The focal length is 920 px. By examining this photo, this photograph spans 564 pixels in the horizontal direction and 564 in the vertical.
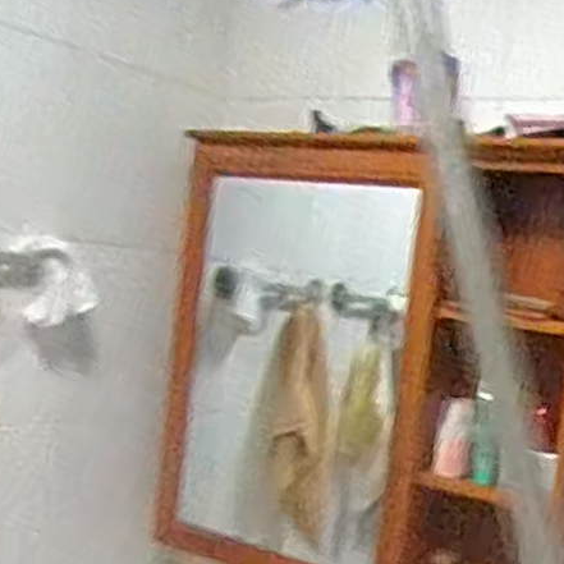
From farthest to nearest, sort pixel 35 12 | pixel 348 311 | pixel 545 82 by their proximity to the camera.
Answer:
1. pixel 348 311
2. pixel 35 12
3. pixel 545 82

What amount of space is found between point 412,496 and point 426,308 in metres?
0.32

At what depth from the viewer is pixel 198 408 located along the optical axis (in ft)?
6.90

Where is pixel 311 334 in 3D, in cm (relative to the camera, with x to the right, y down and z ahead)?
(7.2, 12.6, 221.0)

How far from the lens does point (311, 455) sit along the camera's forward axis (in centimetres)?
220.7

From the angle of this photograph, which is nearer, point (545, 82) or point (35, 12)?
point (545, 82)

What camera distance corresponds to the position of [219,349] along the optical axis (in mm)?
2117

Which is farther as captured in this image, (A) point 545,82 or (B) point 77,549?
(B) point 77,549

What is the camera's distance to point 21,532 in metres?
1.74

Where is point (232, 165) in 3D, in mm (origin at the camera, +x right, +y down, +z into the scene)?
(-86, -212, 1767)

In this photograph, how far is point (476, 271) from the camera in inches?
57.97

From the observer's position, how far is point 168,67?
1.89 m

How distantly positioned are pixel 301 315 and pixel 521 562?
3.012ft

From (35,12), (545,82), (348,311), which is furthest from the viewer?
(348,311)

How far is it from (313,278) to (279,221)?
0.20 meters

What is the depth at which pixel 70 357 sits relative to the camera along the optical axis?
1.82 meters

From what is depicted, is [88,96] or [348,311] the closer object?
[88,96]

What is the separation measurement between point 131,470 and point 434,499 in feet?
2.40

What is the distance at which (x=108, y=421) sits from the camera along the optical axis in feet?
6.30

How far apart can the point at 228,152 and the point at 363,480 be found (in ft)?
3.83

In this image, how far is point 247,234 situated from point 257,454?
517 millimetres

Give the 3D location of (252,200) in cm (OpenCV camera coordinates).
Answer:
(-6.1, -18.6, 219.4)

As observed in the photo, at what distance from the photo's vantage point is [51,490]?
184.9 centimetres
